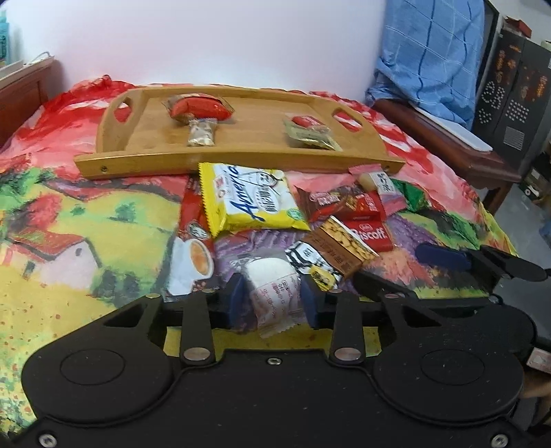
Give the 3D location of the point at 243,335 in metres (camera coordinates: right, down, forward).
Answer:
(-0.018, 0.068, 0.137)

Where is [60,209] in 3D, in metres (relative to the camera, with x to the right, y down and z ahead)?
(-0.197, -0.007, 0.177)

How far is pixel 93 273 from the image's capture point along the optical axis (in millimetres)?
147

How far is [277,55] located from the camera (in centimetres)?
61.1

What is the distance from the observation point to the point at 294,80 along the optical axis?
26.49 inches

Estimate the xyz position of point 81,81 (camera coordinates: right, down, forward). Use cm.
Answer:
(-52.2, -36.7, 47.4)

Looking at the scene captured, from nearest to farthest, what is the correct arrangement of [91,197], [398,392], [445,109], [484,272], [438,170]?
[398,392]
[484,272]
[91,197]
[438,170]
[445,109]

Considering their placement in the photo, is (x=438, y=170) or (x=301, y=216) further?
(x=438, y=170)

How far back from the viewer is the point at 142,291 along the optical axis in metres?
0.15

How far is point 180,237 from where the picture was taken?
17.1 cm

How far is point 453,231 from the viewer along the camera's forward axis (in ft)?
0.86

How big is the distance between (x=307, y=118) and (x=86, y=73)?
2.044ft

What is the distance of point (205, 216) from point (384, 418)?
18.0cm

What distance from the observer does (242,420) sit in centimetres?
3.9

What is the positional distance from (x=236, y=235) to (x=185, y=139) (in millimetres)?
148

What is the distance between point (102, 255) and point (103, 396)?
5.97 inches

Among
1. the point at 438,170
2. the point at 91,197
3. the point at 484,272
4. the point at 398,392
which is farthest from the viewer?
the point at 438,170

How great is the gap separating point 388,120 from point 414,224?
0.51 meters

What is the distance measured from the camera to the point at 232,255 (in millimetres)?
182

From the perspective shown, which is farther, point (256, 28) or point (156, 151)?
point (256, 28)

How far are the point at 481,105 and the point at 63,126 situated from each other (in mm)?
3543

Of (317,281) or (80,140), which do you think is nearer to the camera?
(317,281)

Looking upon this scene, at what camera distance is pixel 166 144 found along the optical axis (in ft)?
0.84
